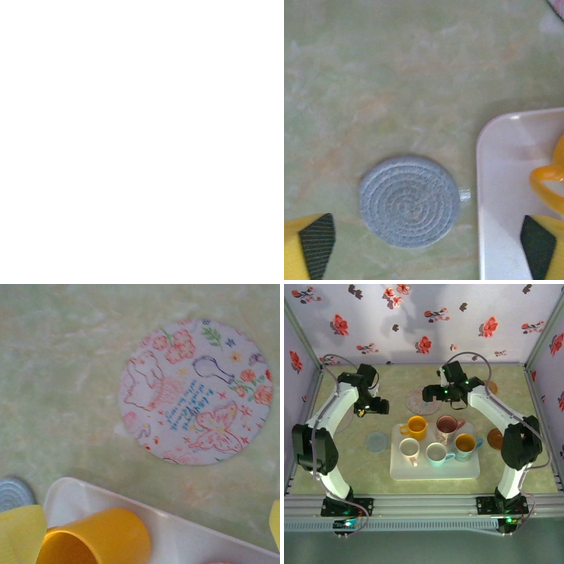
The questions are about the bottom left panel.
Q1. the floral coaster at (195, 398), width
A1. 18.1 centimeters

